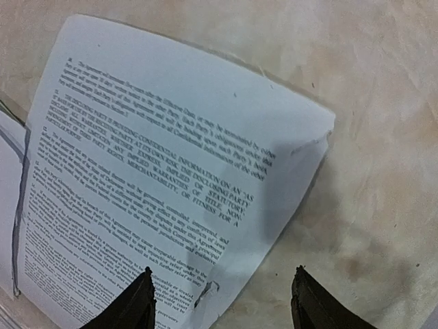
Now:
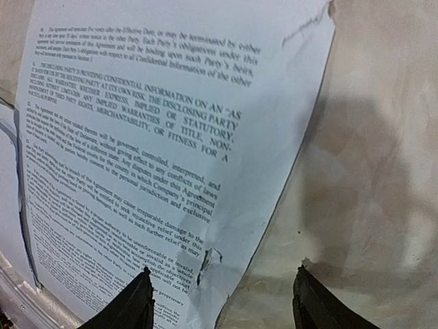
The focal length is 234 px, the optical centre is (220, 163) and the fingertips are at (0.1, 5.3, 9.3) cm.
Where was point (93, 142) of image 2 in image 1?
[119, 187]
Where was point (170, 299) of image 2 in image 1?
[166, 317]
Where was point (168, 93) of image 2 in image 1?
[198, 169]
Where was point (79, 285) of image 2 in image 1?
[70, 299]
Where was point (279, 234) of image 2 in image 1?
[262, 275]
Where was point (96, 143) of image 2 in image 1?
[122, 189]
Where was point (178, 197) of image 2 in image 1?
[192, 244]
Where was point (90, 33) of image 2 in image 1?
[127, 89]
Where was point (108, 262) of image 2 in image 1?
[111, 284]
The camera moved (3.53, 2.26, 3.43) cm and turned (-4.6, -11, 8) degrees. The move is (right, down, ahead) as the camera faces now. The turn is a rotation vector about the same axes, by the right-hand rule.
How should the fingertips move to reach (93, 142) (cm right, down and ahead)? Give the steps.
Match in image 1: (119, 187)
Lens distortion: too large to triangulate
Depth ≈ 11.5 cm
Right of the camera ≈ -6.9 cm
Down from the camera ≈ -1.2 cm
Offset = (right, down, depth) - fingertips = (-6.9, -1.2, 11.5) - (0.1, 5.3, 9.3) = (-7.0, -6.5, 2.2) cm
Would closing now pinch that exact spot? no
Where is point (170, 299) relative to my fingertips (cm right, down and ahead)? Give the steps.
Match in image 1: (166, 317)
Lens distortion: large, but it mostly cancels out here
Corrected for the turn = (166, 317) rotated by (4.6, 11, -8) degrees = (232, 292)
Disparity in x = 232 - 170 = 62 px
Pixels from centre = 232 - 220 = 12 px
Depth = (focal length × move right - pixels from centre × move ahead) / disparity = (234 × 3.53 - 12 × 3.43) / 62 = (826.02 - 41.16) / 62 = 784.86 / 62 = 12.7 cm
Right of the camera ≈ -3.1 cm
Down from the camera ≈ 8.5 cm
Offset = (right, down, depth) - fingertips = (-3.1, 8.5, 12.7) - (0.1, 5.3, 9.3) = (-3.2, 3.2, 3.4) cm
Would closing now pinch that exact spot? no
